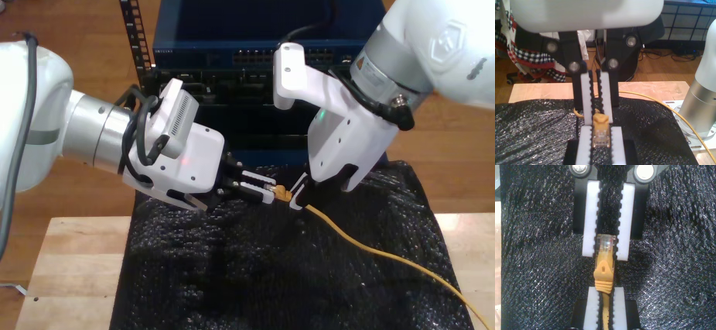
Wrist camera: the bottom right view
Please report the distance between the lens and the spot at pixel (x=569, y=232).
Roughly 0.398 meters
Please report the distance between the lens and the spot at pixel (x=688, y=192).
Roughly 0.378 meters
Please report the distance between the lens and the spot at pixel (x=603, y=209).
Roughly 0.392 meters
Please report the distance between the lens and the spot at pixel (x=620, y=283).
Roughly 0.384 meters
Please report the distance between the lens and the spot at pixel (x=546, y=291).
Roughly 0.397 meters
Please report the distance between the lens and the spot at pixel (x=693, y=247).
Roughly 0.375 meters
